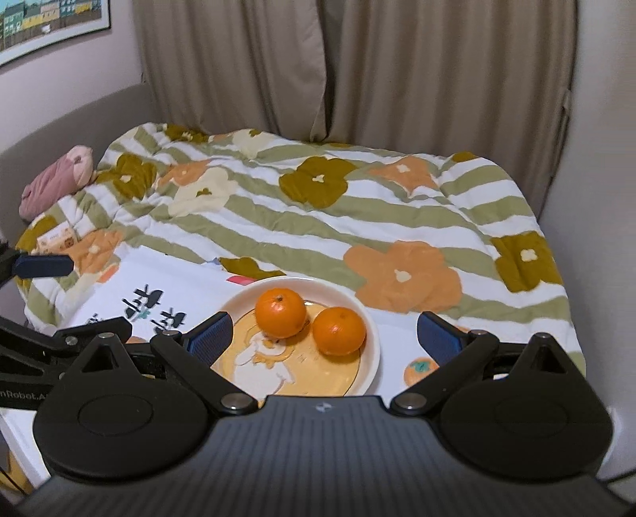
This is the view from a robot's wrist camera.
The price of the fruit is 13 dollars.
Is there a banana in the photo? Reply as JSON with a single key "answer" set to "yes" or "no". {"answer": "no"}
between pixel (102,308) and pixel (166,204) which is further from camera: Pixel (166,204).
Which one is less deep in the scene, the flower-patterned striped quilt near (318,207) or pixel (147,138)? The flower-patterned striped quilt near (318,207).
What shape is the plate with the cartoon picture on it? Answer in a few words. Round
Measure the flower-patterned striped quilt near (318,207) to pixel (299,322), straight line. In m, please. 0.595 metres.
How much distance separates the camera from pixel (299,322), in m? 0.323 metres.
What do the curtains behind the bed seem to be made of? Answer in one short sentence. The curtains seem to be made of fabric.
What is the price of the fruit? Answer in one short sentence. The fruit costs 13 dollars.
